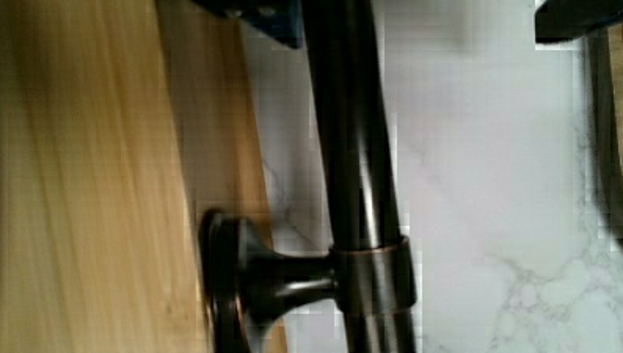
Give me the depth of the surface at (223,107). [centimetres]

18.0 centimetres.

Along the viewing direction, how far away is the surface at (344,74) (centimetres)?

13.9 centimetres.

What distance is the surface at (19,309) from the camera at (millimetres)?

104 millimetres.

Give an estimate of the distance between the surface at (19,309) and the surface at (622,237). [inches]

9.6 inches.

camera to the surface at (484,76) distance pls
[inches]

8.9 inches.

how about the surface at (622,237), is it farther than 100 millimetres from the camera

Yes.

